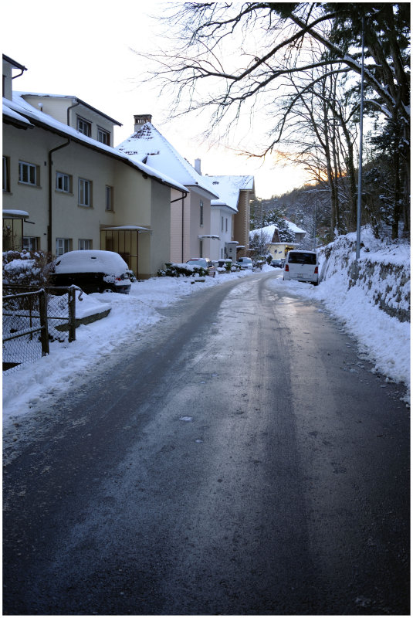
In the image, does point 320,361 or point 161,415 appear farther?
point 320,361

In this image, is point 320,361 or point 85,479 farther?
point 320,361

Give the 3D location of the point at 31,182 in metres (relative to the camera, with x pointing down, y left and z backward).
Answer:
(-4.46, 6.19, -18.50)

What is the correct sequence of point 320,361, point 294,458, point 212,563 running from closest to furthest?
point 212,563 → point 294,458 → point 320,361

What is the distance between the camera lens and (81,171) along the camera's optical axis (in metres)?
22.3

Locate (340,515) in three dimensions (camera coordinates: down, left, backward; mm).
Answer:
(1418, -922, -3594)

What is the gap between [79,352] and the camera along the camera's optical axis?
27.9 ft

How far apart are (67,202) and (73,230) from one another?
1.20 metres

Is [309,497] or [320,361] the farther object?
[320,361]

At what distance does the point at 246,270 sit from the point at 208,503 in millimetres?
46797

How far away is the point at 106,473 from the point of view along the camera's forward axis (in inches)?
166

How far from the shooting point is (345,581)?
2.88 metres

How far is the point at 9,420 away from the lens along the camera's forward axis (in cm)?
536

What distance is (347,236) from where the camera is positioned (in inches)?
974

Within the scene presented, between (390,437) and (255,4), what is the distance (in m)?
7.86

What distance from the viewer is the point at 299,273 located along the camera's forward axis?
2669 cm

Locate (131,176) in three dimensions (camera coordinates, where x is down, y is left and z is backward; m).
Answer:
(-6.70, 3.79, -26.47)

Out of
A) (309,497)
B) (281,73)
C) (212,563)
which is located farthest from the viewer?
(281,73)

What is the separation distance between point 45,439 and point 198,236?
39041 mm

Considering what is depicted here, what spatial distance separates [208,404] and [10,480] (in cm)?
255

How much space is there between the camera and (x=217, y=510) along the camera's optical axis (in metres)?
3.66

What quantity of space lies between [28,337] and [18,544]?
19.9 ft

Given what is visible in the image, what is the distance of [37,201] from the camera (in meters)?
18.6
